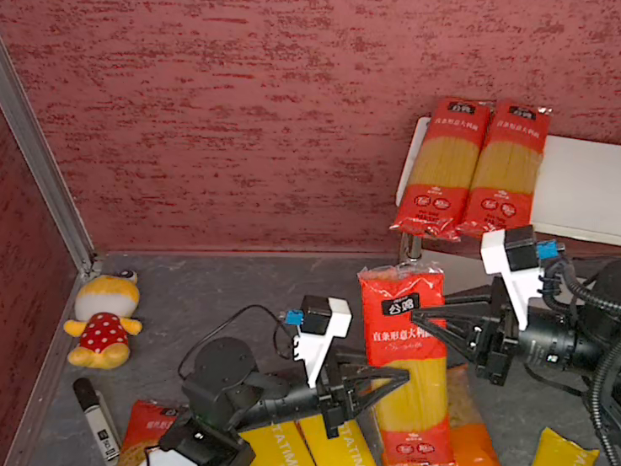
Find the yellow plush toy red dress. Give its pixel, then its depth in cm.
(104, 324), 104.4 cm
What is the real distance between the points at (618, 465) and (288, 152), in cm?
76.4
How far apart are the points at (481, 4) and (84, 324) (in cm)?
81.5
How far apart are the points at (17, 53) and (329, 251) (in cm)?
63.3
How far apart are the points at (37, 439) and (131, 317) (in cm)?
25.0
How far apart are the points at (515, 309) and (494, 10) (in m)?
0.54
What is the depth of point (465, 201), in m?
0.79
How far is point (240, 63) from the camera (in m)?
0.94
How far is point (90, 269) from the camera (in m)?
1.24
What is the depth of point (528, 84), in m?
0.97
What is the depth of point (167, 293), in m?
1.18
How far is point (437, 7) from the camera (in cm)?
87.4
